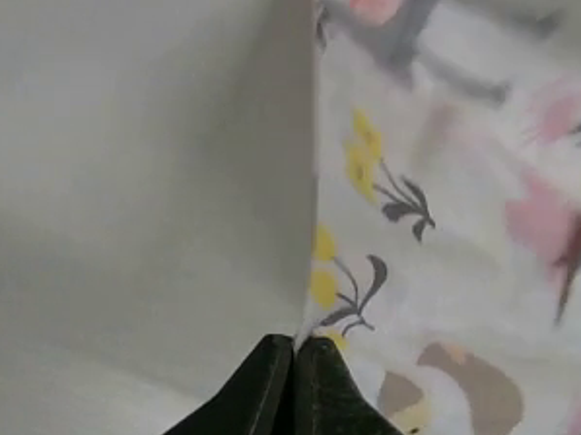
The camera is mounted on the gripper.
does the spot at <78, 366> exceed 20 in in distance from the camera Nope
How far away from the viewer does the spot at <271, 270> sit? About 22 cm
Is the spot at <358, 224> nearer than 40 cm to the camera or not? Yep
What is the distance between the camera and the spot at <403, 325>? About 23 cm
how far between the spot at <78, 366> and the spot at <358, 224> About 9 cm
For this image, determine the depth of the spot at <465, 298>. About 23 cm
